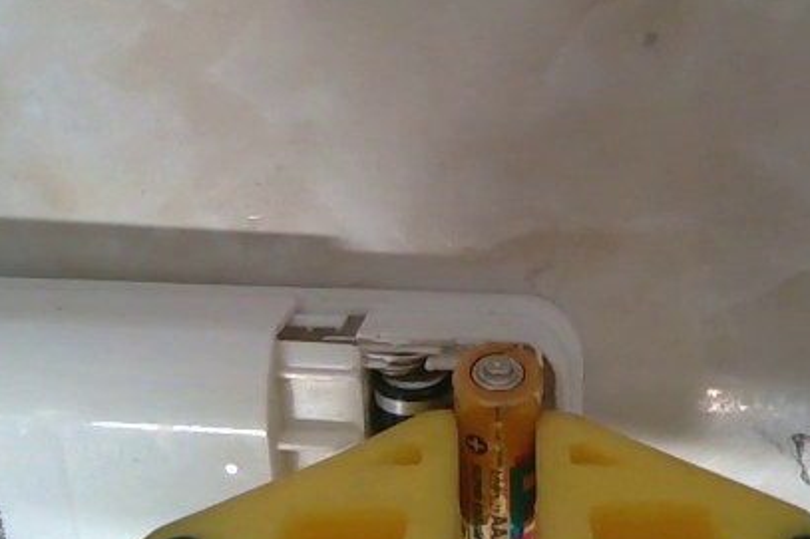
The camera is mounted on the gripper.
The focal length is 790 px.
[INFO] wrist image vertical delta from the gripper axis to the white remote near (74, 430) (cm; positive means up): 0.2
[INFO] the white remote near (74, 430) horizontal side vs hand: left
